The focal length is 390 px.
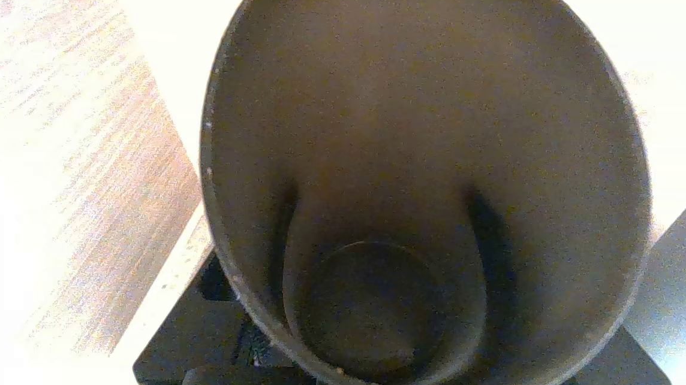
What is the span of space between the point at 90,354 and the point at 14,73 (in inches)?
4.30

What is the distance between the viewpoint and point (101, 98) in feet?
0.481

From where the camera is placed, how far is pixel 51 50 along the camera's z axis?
4.93 inches

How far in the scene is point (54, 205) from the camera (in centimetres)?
13.3

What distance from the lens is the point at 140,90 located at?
0.544ft

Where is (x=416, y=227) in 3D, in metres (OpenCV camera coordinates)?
(0.020, 0.010, 0.105)

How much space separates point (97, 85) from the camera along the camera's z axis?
144 millimetres

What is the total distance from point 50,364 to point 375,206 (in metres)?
0.133

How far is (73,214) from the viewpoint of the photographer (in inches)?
5.54

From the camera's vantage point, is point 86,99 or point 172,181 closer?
point 86,99

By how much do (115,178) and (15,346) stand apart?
0.067 m

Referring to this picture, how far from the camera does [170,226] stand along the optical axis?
0.200m

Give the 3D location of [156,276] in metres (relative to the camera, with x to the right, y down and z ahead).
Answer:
(-0.094, 0.042, 0.193)

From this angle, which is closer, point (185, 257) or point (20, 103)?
point (20, 103)

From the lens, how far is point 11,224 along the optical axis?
0.390ft

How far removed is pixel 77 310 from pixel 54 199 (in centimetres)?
4.6

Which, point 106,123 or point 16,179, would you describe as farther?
point 106,123

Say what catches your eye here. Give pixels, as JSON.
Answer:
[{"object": "dark cup", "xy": [421, 163]}]
